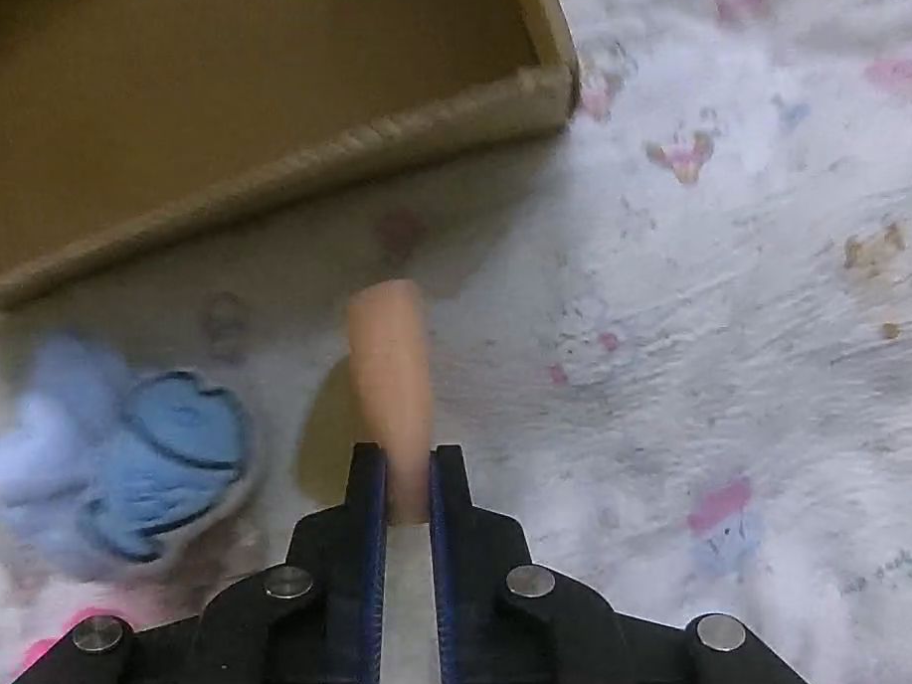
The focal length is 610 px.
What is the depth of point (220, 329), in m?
0.21
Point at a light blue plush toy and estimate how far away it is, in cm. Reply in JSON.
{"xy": [135, 457], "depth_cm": 15.7}
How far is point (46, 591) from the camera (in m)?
0.22
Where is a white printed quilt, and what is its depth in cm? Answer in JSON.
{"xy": [861, 119], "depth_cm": 14.0}
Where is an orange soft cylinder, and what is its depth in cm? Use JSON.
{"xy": [389, 368], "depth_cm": 12.3}
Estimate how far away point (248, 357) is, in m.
0.21
